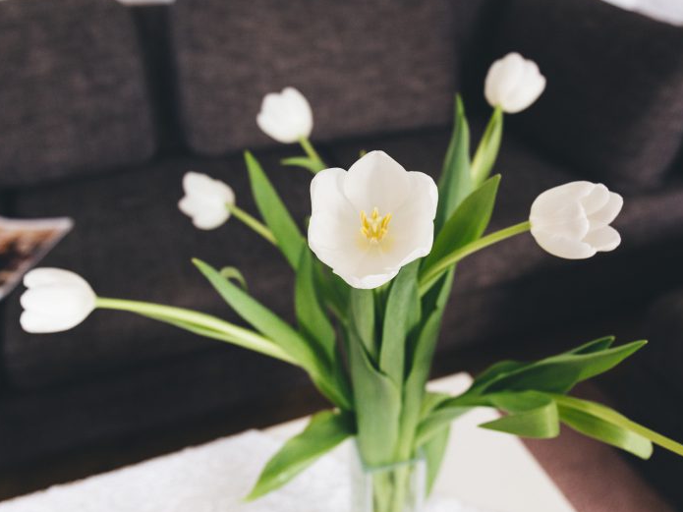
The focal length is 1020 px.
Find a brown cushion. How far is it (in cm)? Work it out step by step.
Location: (313, 57)
Edges: (177, 67), (452, 51)
Size in the image = √((452 - 177)² + (67 - 51)²) = 275 px
True size ≈ 63.8 cm
Depth = focal length · true size / size in the image = 1020 · 63.8 / 275 = 236.6 cm
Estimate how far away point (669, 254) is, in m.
2.262
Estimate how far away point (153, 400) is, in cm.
197.7
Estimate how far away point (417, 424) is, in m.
1.240
